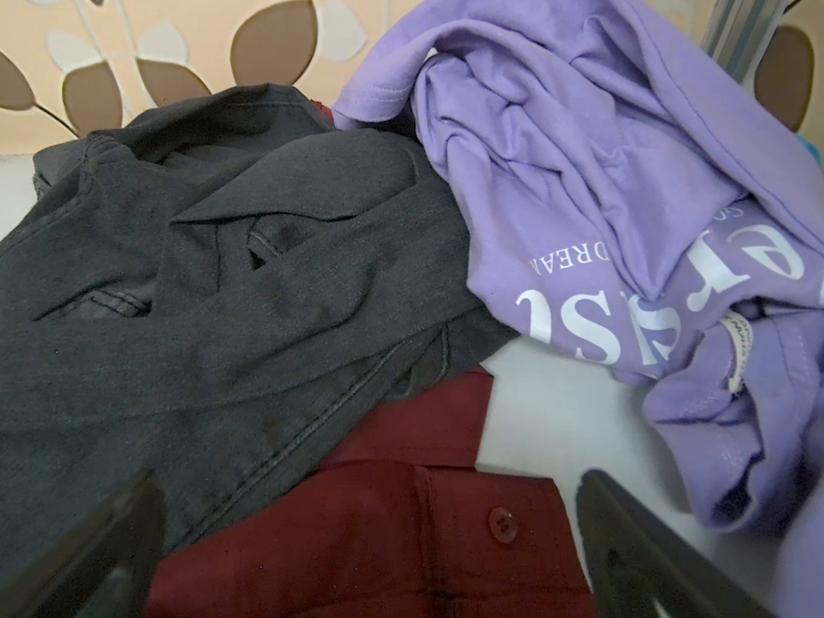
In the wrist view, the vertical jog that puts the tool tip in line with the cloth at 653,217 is 0.5 in up.
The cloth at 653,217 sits 7.9 in from the camera.
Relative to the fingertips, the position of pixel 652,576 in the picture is lower.
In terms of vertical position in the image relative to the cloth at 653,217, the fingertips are further down.
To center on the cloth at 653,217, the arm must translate right.
